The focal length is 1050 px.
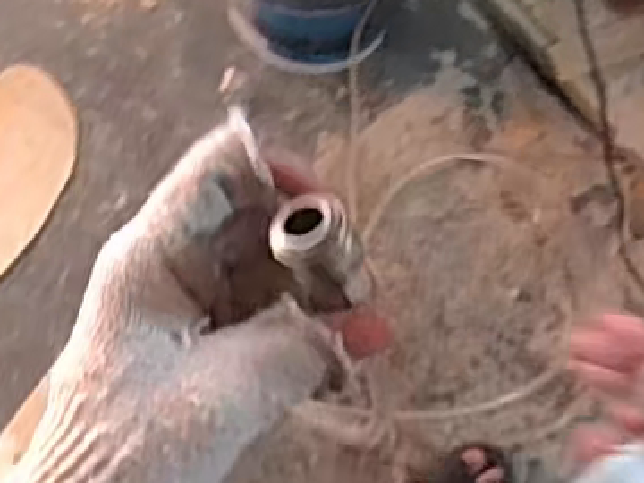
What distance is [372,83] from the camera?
1.525 metres

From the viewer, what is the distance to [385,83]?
152.4 centimetres

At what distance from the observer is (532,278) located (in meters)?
1.416

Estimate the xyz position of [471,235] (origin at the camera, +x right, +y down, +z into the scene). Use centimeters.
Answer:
(19.8, -1.2, 145.1)

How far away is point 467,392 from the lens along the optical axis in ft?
4.505

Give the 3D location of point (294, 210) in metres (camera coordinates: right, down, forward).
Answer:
(-0.009, -0.010, 0.317)

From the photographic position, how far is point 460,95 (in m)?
1.526

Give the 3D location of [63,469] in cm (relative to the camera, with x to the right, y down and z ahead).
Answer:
(-8.0, 6.9, 32.8)

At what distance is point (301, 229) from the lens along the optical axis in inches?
12.34

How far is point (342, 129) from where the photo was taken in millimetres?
1496

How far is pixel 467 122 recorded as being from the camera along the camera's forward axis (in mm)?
1511

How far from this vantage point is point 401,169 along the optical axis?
4.875 ft
